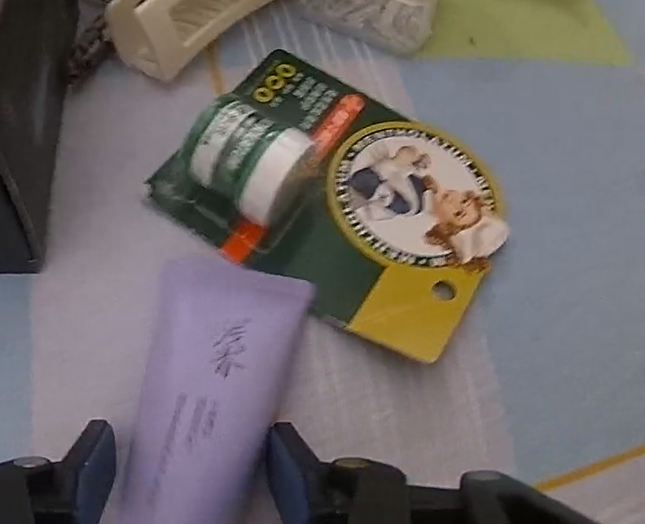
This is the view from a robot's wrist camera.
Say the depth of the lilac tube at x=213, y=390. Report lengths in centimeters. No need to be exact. 15
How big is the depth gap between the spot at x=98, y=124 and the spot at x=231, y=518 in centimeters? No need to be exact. 7
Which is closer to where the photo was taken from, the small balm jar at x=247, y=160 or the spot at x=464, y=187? small balm jar at x=247, y=160
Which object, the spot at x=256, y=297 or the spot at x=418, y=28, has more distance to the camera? spot at x=418, y=28
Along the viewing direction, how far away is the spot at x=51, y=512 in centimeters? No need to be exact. 9
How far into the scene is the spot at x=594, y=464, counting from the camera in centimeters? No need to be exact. 19
